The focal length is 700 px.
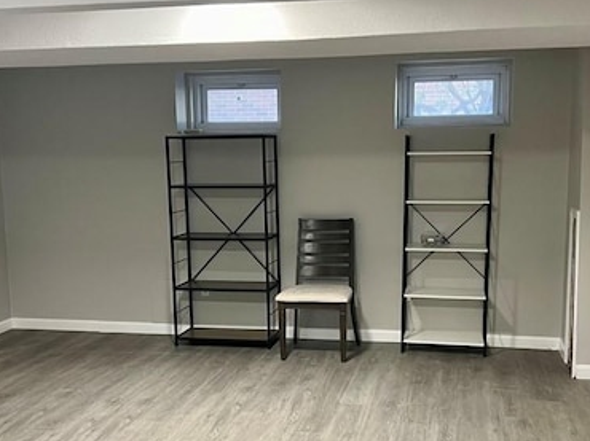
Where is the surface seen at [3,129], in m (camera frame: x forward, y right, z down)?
(5.97, -2.47, -0.77)

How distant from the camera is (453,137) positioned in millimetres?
5319

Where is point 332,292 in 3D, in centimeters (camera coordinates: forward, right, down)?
(508, 28, 53)

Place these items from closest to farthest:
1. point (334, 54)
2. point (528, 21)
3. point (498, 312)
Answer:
point (528, 21)
point (334, 54)
point (498, 312)

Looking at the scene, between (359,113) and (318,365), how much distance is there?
6.42 feet

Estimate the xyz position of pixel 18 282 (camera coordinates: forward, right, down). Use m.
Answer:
(6.11, -2.43, 0.55)

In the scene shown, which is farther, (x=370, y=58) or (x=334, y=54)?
(x=370, y=58)

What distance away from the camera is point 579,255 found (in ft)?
14.8

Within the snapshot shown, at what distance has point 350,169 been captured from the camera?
5.49 metres

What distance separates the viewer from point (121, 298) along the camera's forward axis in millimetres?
5957

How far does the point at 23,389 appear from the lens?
14.8ft

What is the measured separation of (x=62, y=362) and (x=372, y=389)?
232cm

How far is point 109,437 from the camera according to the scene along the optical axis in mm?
3710

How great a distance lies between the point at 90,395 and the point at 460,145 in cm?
320

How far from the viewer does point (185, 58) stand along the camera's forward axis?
4.38 meters

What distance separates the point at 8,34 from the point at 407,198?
2.97 m

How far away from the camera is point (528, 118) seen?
5.19 m

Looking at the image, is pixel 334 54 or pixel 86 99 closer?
pixel 334 54

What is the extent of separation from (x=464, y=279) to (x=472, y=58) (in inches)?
66.1

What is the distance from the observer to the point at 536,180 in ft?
17.1

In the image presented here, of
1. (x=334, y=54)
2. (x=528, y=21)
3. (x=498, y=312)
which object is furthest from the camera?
(x=498, y=312)

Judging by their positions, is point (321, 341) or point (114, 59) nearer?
point (114, 59)

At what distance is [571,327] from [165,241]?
324 cm
